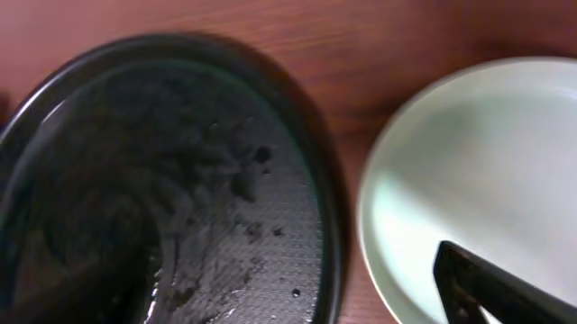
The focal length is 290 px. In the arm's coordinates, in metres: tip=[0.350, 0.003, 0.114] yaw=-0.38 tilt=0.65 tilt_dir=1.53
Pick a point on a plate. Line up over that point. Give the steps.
Plate: at (470, 184)
Spot straight below the gripper: (326, 239)
Gap right in the image ~ 0.094 m
Gap up in the image ~ 0.037 m
Image right, in the arm's axes = (cos(yaw), sin(yaw)) = (cos(-0.38), sin(-0.38)) = (0.929, -0.371)
Image up, in the arm's axes = (-sin(yaw), cos(yaw)) = (0.371, 0.929)
Move = gap right * image right + gap up * image up = 0.094 * (0.929, -0.371) + 0.037 * (0.371, 0.929) = (0.101, -0.001) m
Target = tip + move = (0.350, 0.003) + (0.101, -0.001) = (0.451, 0.002) m
Distance to move = sqrt(0.101**2 + (-0.001)**2) = 0.101 m
Lined up before moving (within 0.02 m)? 0.101 >= 0.02, so no
